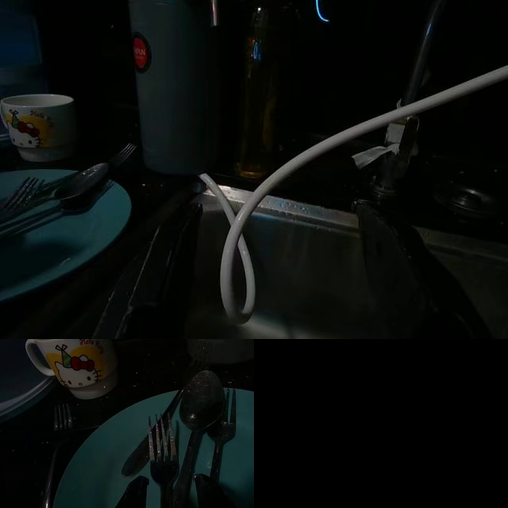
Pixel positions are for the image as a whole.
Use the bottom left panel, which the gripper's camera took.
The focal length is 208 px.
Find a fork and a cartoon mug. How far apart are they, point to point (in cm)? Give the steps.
Fork: at (164, 471), depth: about 16.7 cm
Cartoon mug: at (85, 362), depth: about 23.4 cm
Gap in the image plane: about 14.6 cm
Depth gap = 23.4 - 16.7 = 6.7 cm
Distance = sqrt(gap in the image plane^2 + depth gap^2) = sqrt(14.6^2 + 6.7^2) = 16.1 cm
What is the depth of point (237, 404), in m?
0.195
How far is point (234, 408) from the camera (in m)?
0.193
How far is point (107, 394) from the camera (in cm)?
27.5
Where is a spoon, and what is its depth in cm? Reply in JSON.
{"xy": [201, 400], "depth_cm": 19.1}
